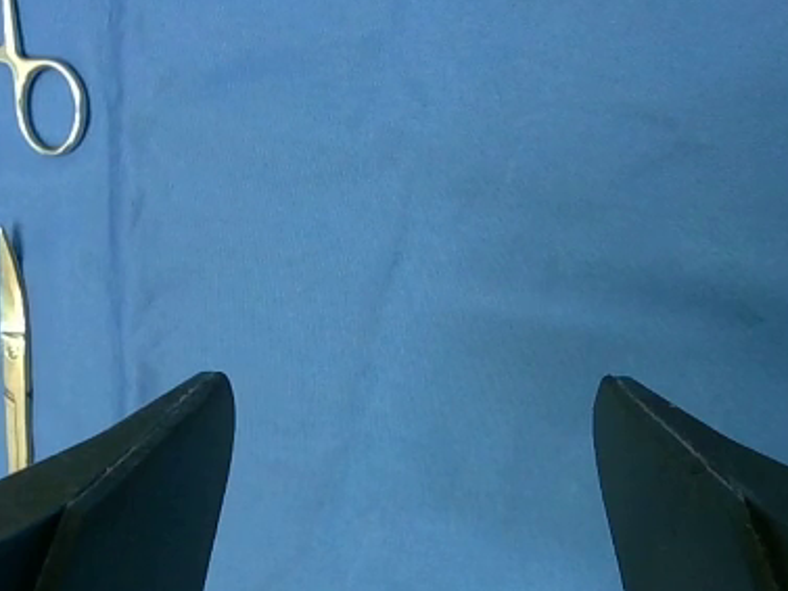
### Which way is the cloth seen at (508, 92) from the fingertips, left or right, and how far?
Right 2.8 centimeters.

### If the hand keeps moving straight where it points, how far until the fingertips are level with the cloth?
9.5 centimeters.

